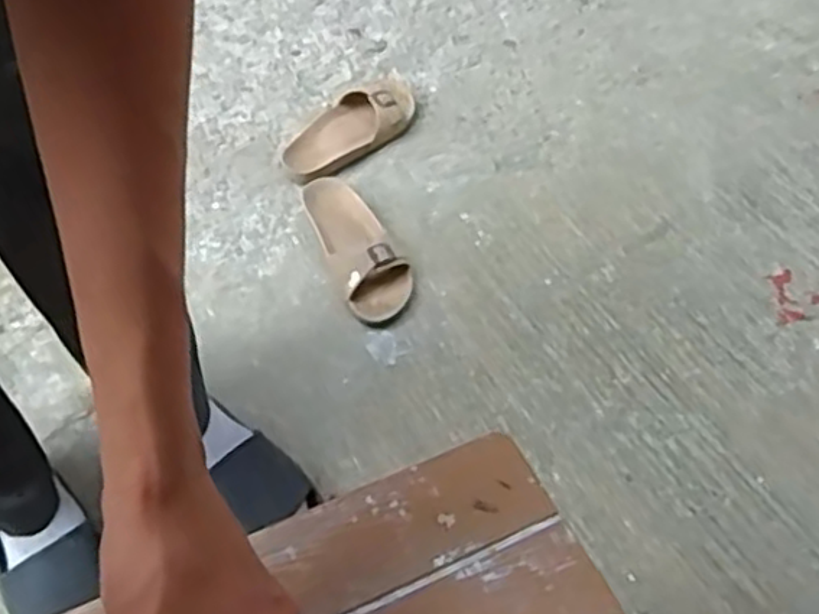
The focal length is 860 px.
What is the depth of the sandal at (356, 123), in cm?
128.0
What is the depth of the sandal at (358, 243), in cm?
113.3
